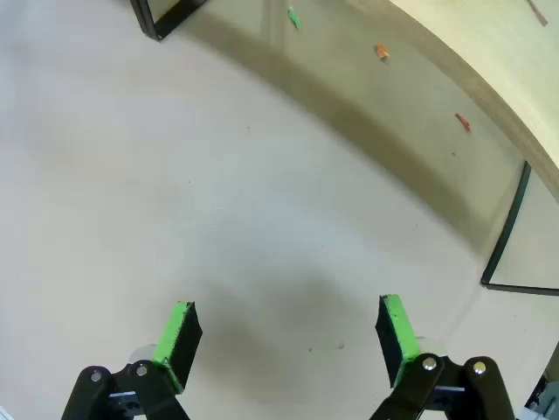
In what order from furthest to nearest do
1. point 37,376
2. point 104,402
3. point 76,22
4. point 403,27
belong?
point 76,22 > point 37,376 > point 403,27 > point 104,402

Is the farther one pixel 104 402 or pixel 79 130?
pixel 79 130

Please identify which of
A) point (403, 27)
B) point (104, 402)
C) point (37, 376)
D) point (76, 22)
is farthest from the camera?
point (76, 22)

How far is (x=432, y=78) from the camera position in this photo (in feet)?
0.923

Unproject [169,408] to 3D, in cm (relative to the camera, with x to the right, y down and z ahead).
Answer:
(-3.0, 5.2, 7.1)

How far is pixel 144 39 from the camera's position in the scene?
251mm

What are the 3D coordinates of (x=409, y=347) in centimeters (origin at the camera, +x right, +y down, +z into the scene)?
(4.3, 4.3, 9.3)

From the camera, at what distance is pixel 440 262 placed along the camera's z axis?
262 millimetres

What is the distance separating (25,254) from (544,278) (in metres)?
0.550

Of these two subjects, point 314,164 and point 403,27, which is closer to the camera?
point 403,27

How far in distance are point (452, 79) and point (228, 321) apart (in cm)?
22.0

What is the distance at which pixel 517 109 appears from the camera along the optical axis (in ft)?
0.336

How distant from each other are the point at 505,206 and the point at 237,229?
276 millimetres

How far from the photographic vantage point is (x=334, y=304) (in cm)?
24.8

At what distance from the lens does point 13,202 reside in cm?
22.2

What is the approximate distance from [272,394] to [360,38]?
0.340m

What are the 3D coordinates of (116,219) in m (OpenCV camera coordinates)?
(-0.133, 0.002, 0.234)

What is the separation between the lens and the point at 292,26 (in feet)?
0.881

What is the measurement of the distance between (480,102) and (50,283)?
327 millimetres

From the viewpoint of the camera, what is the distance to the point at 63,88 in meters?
0.237

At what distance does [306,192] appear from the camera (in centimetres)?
25.4

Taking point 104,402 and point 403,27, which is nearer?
point 104,402

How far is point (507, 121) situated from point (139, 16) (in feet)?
0.929
